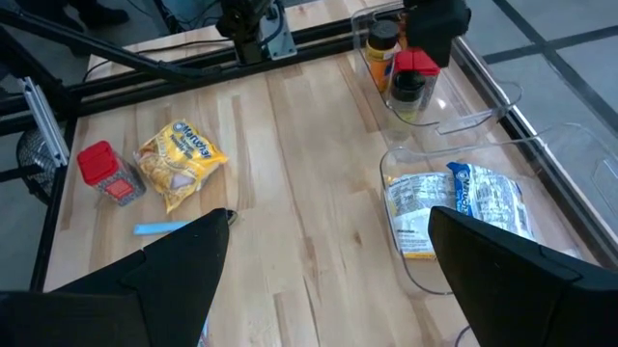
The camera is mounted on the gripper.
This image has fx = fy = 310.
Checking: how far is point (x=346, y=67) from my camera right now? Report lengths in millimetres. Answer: 594 millimetres
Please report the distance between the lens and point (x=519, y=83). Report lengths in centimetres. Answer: 159.1 centimetres
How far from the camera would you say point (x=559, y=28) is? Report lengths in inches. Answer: 69.4 inches
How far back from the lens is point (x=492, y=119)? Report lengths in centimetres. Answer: 42.9 centimetres
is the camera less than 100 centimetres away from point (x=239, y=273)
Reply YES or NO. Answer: YES
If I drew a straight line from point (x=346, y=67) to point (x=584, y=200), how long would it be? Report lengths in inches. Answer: 16.4 inches
